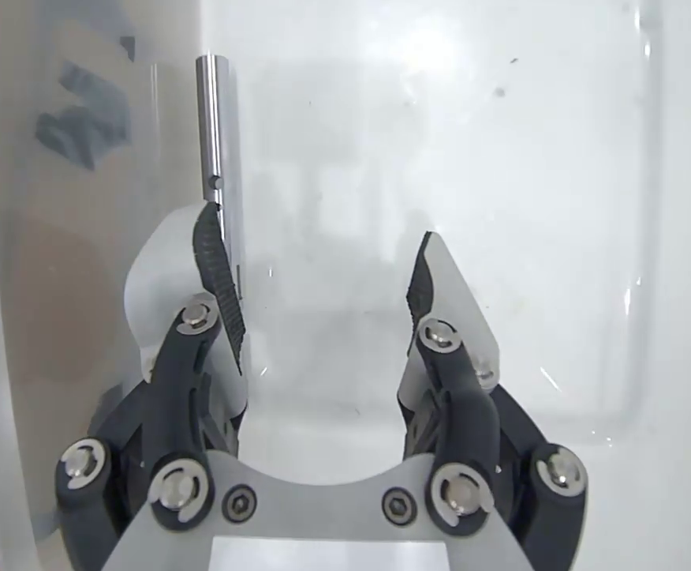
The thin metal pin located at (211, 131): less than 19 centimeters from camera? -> Yep.
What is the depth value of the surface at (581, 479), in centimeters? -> 7.6
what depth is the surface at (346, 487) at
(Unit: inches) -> 2.6
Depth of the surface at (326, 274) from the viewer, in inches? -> 6.4
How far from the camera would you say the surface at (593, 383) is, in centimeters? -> 15.9
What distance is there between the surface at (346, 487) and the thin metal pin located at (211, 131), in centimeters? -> 13.5
